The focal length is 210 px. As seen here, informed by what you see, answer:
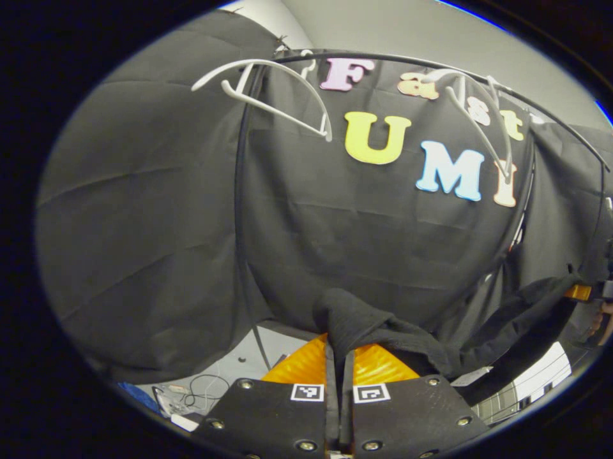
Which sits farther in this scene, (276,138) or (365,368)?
(276,138)

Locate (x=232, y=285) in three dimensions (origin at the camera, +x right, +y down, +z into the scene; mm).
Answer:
(-380, 317, 947)

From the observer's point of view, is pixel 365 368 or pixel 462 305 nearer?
pixel 365 368

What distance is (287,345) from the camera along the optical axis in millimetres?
989

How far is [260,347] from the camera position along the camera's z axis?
600 mm

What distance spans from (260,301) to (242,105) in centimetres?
119.6

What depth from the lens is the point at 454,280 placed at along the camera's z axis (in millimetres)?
760

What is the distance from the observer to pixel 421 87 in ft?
2.368

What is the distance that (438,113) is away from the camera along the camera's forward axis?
2.186ft

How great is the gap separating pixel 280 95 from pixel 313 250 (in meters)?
0.961

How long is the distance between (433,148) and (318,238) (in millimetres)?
732

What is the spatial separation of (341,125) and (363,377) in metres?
1.026

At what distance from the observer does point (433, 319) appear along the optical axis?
32.60 inches

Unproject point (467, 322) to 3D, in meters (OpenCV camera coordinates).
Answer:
(0.807, 0.560, 0.704)

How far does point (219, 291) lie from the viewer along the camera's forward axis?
2.892 ft

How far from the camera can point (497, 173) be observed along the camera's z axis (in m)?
0.608

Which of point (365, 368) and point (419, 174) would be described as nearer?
point (365, 368)

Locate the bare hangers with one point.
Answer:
(267, 95)
